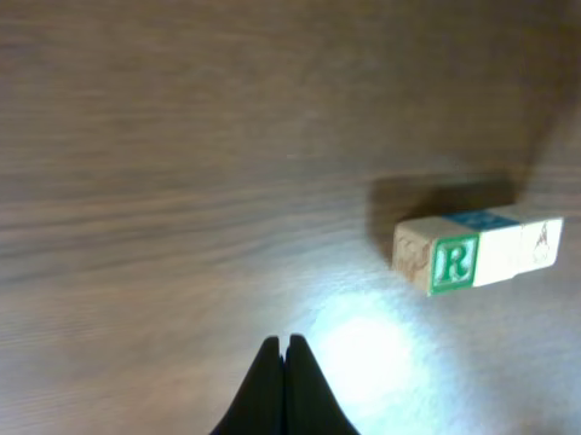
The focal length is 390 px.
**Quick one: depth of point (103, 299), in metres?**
That's 0.169 m.

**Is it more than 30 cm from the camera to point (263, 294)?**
no

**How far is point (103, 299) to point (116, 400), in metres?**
Somewhere around 0.054 m.

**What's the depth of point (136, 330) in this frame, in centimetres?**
Around 17.8 cm.

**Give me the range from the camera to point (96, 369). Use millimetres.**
Close to 176 mm.

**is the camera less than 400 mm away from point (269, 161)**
yes

